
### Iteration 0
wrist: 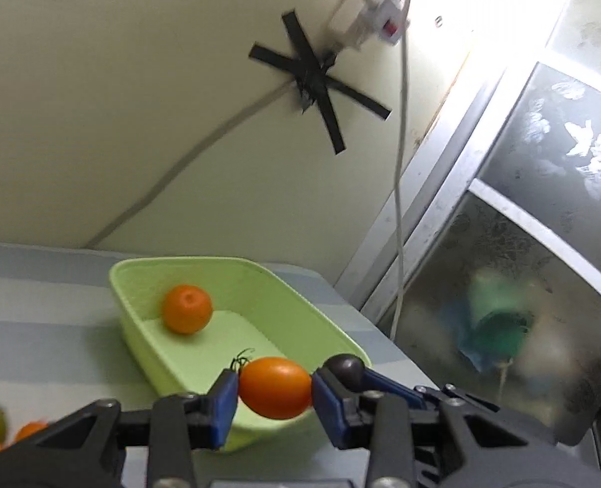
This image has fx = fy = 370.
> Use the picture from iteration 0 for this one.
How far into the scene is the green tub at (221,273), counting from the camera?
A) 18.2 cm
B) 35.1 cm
B) 35.1 cm

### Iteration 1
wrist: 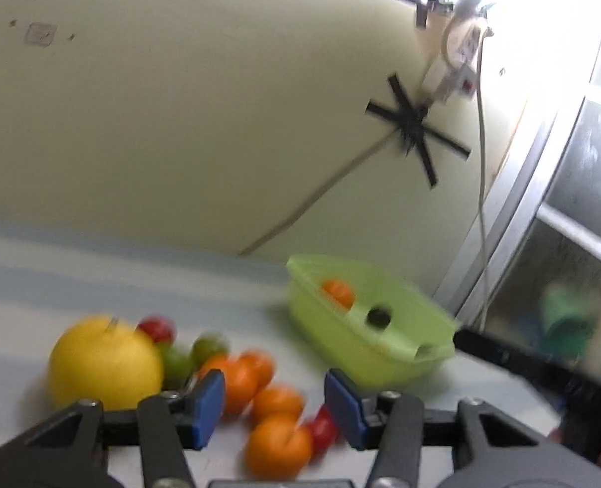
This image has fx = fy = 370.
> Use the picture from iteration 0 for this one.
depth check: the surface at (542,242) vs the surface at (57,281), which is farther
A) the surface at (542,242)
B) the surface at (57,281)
A) the surface at (542,242)
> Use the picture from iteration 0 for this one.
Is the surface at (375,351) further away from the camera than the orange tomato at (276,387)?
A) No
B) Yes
B) Yes
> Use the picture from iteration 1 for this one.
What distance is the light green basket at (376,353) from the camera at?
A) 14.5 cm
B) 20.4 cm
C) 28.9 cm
C) 28.9 cm
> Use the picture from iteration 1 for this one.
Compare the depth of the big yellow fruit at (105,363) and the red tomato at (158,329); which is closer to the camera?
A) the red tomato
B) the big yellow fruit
B) the big yellow fruit
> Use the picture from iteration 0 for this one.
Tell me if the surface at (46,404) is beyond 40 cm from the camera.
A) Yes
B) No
B) No
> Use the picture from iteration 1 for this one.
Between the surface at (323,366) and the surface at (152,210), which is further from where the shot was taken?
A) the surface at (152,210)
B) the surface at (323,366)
A) the surface at (152,210)
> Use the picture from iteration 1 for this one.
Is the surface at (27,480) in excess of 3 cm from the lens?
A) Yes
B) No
A) Yes
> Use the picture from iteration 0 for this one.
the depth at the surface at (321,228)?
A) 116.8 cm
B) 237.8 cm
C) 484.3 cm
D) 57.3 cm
D) 57.3 cm
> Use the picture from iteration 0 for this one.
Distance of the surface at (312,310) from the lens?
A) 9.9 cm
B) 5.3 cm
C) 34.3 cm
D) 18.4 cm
C) 34.3 cm
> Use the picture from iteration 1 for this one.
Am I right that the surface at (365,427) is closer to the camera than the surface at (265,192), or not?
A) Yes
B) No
A) Yes
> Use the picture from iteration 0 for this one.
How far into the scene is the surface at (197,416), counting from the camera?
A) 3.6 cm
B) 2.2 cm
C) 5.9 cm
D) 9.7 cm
D) 9.7 cm
